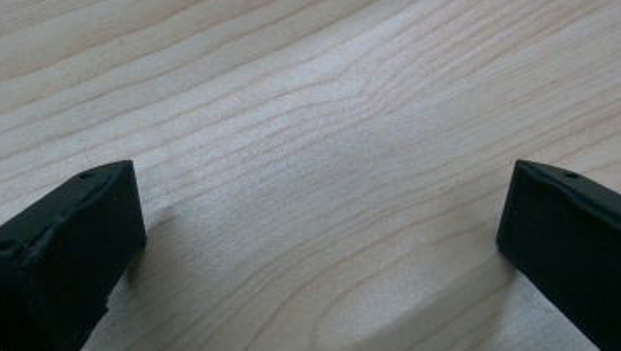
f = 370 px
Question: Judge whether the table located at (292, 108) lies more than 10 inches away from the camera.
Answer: No.

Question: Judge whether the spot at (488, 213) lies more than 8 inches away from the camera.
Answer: No.

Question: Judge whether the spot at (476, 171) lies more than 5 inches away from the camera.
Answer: No.

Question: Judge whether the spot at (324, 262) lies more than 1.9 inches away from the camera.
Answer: Yes.

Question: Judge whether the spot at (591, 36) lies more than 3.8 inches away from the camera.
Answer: Yes.

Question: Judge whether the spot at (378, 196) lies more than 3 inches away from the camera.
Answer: Yes.

